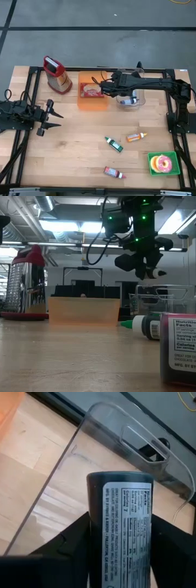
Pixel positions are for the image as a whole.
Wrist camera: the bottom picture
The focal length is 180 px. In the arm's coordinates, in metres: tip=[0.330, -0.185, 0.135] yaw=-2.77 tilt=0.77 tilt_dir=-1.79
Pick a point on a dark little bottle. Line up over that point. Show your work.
Dark little bottle: pixel (119, 517)
Spot straight below the gripper: (56, 527)
Error right in the picture ≈ -0.019 m (measured parallel to the ground, though from here the point appears right of the landing spot)
Error up in the picture ≈ -0.002 m
Picture right, in the arm's axes = (cos(yaw), sin(yaw)) = (cos(-2.77), sin(-2.77)) = (-0.932, -0.363)
Picture up, in the arm's axes = (-sin(yaw), cos(yaw)) = (0.363, -0.932)
Move = error right · picture right + error up · picture up = -0.019 · (-0.932, -0.363) + (-0.002) · (0.363, -0.932) = (0.017, 0.009) m
Goal = tip + move = (0.330, -0.185) + (0.017, 0.009) = (0.347, -0.176) m
Distance to move = √(0.017² + 0.009²) = 0.019 m
Already lined up (within 0.02 m)? 0.019 < 0.02, so yes
